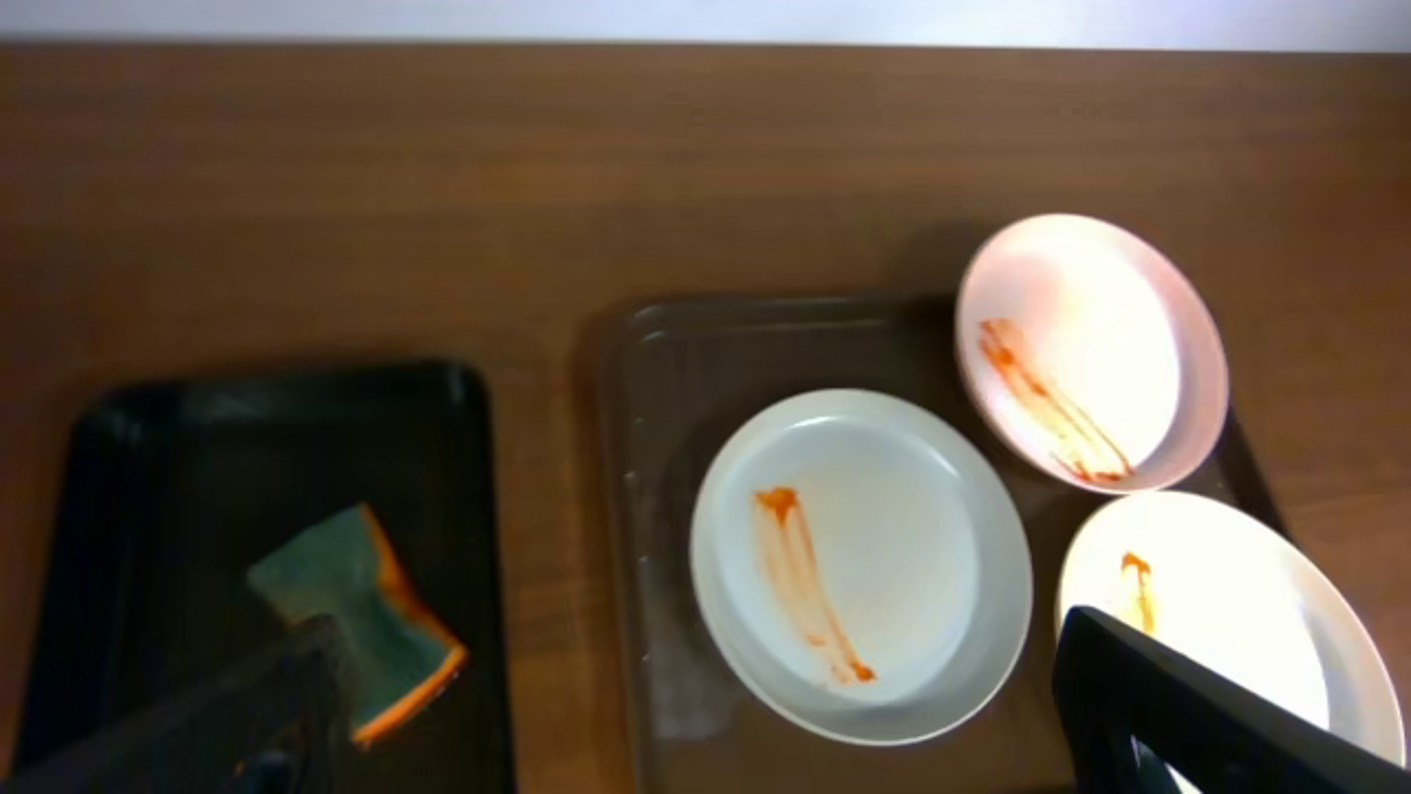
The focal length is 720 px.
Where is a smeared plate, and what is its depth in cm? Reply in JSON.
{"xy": [865, 605], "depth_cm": 39.1}
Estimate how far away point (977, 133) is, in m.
0.56
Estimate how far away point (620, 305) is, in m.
0.45
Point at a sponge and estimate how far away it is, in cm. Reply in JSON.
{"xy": [331, 574], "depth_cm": 32.7}
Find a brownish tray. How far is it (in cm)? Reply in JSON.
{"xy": [713, 356], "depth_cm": 43.9}
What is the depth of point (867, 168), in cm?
52.7
